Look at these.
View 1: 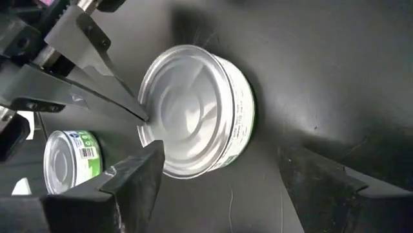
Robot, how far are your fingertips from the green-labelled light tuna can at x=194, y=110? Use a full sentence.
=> The green-labelled light tuna can at x=194, y=110 is located 1.6 in from the end effector's fingertips.
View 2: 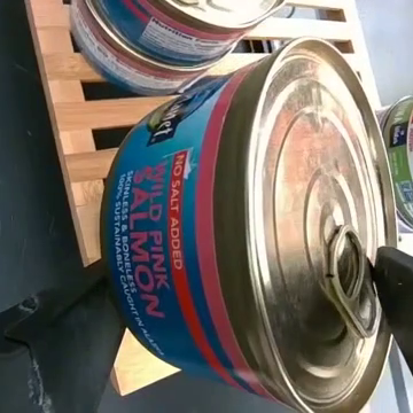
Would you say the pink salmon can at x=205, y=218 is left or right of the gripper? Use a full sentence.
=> The side of the gripper that the pink salmon can at x=205, y=218 is on is the left.
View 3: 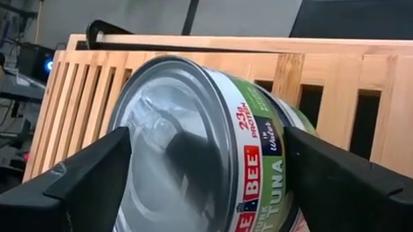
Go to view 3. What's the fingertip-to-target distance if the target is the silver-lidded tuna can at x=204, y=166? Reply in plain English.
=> Distance from the fingertips to the silver-lidded tuna can at x=204, y=166: 0.8 in.
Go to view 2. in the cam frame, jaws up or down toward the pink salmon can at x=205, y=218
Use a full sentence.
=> For the fingers to point right at the pink salmon can at x=205, y=218, the wrist-cam view says move up.
